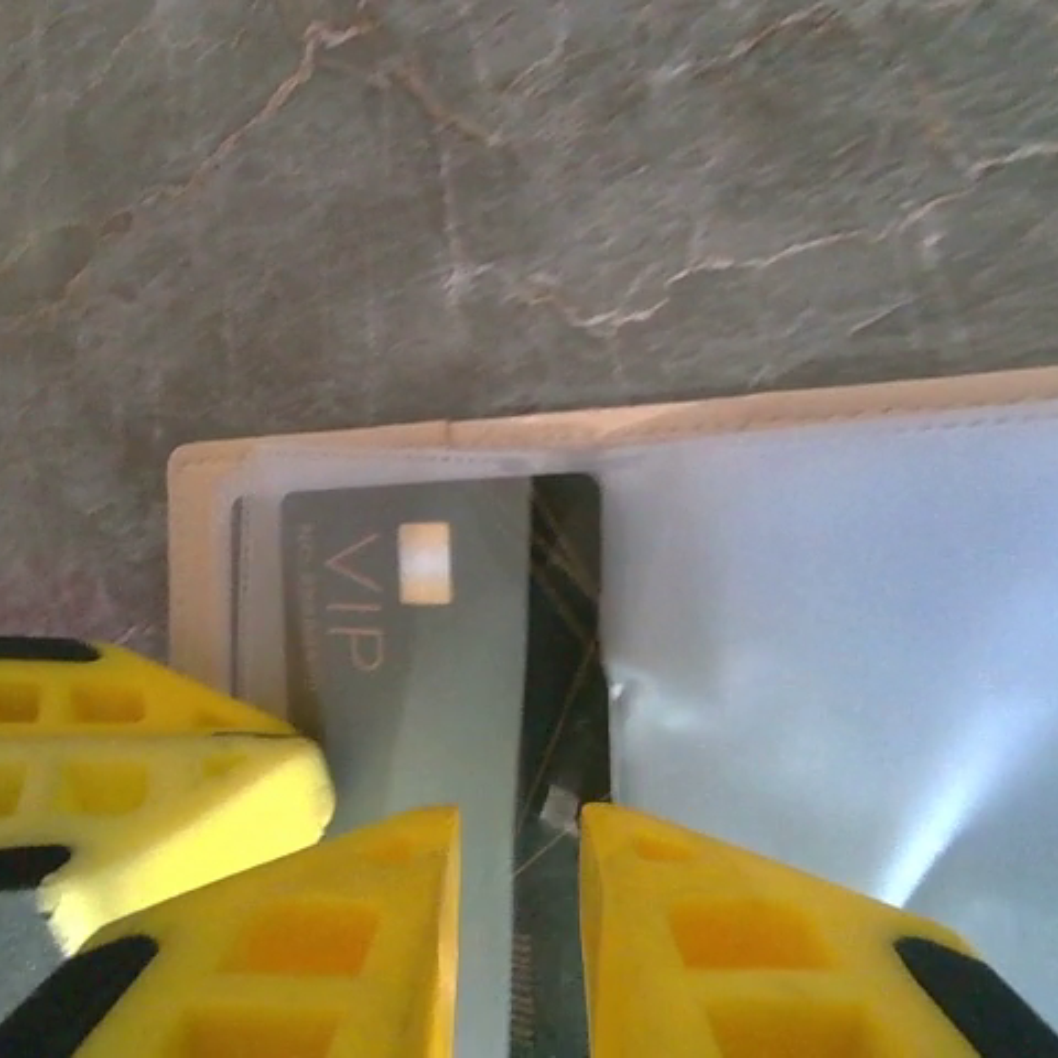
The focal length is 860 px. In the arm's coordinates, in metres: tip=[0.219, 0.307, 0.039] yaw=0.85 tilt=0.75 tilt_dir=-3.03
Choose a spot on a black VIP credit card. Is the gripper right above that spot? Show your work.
Black VIP credit card: at (406, 578)
Spot straight below the gripper: (585, 813)
Gap right in the image ≈ -0.027 m
Gap up in the image ≈ 0.028 m
Image right, in the arm's axes = (cos(yaw), sin(yaw)) = (cos(0.85), sin(0.85)) = (0.660, 0.751)
Image up, in the arm's axes = (-sin(yaw), cos(yaw)) = (-0.751, 0.660)
Move = gap right · image right + gap up · image up = -0.027 · (0.660, 0.751) + 0.028 · (-0.751, 0.660) = (-0.039, -0.002) m
New position = tip + move = (0.219, 0.307) + (-0.039, -0.002) = (0.180, 0.305) m
Distance to move = √((-0.039)² + (-0.002)²) = 0.039 m
Lined up (within 0.02 m)? 0.039 ≥ 0.02, so no
